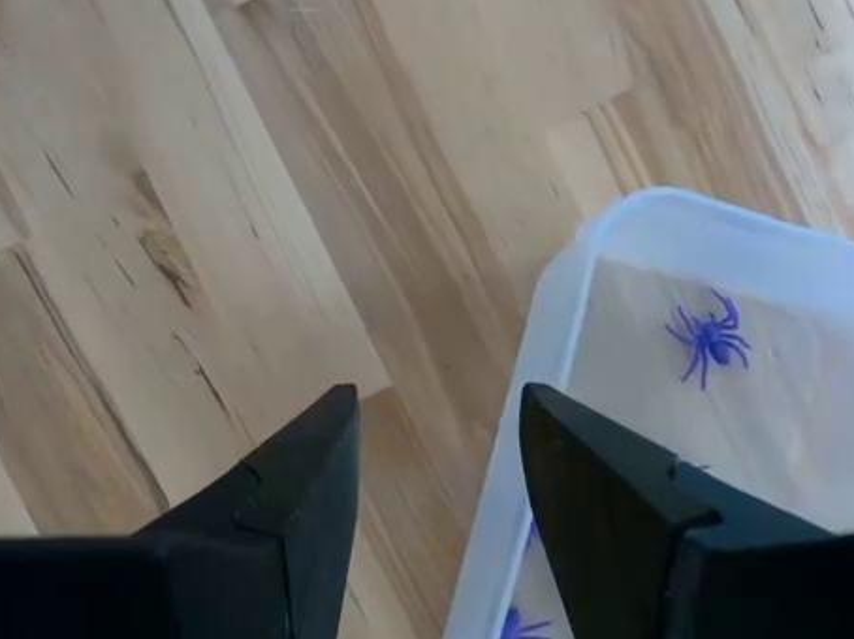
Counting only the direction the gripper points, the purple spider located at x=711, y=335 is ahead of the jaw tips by 4.2 inches.
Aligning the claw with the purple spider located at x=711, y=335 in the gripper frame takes 4.1 inches right and 1.3 inches down.
